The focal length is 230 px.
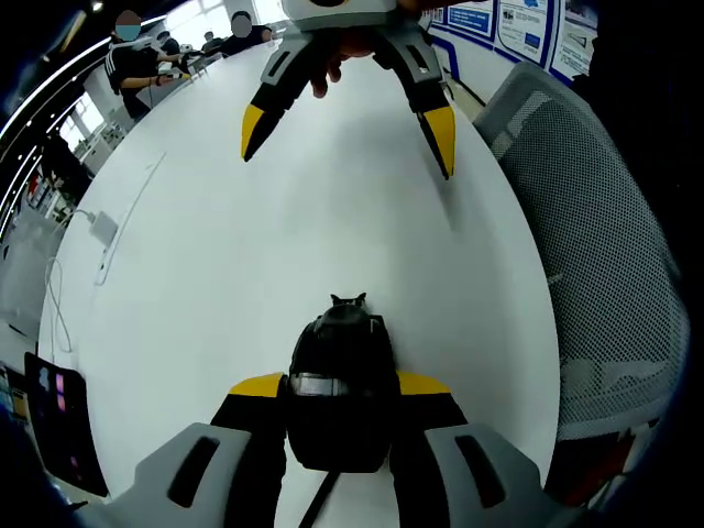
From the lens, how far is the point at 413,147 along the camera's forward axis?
258 millimetres

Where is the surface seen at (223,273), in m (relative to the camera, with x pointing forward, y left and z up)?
(0.206, 0.120, -0.005)

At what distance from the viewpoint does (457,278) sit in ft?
0.618

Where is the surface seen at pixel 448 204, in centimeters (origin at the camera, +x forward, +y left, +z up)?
(22.0, -10.6, 6.7)

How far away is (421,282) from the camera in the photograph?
190 millimetres

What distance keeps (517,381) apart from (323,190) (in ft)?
0.878

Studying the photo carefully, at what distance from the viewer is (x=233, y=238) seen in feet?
0.724

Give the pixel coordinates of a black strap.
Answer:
(319, 501)

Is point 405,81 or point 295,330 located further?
point 295,330

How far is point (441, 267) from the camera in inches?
7.62

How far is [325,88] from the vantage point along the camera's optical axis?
0.589ft

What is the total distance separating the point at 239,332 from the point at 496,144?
419 mm

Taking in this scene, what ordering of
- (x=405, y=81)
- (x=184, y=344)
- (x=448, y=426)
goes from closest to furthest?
(x=448, y=426)
(x=405, y=81)
(x=184, y=344)

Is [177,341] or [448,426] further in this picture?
[177,341]

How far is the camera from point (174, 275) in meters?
0.209

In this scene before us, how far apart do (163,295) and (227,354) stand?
4.44 inches

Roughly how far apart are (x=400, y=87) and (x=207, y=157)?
0.373 metres

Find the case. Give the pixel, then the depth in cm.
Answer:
(342,375), 8.3 cm

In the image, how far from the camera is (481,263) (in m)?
0.192

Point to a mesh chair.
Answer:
(572, 275)
